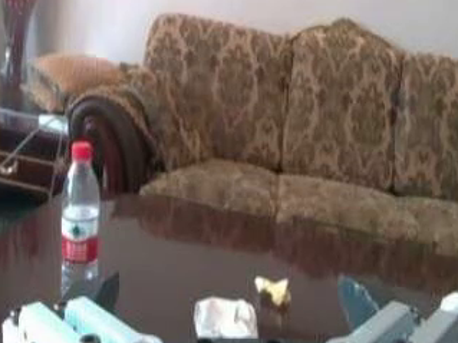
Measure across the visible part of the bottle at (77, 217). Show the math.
Physical size ≈ 6.0 cm
Edges: (62, 217), (98, 217)
Size in the image = 98 - 62 = 36 px
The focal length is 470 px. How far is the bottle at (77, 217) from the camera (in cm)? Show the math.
Depth = focal length × physical size / size in the image = 470 × 6.0 / 36 = 78.3 cm
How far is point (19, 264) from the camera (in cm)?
89.8
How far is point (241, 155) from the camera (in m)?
2.30
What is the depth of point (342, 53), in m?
2.29
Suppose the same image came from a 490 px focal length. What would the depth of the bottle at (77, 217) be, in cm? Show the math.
Depth = focal length × physical size / size in the image = 490 × 6.0 / 36 = 81.7 cm
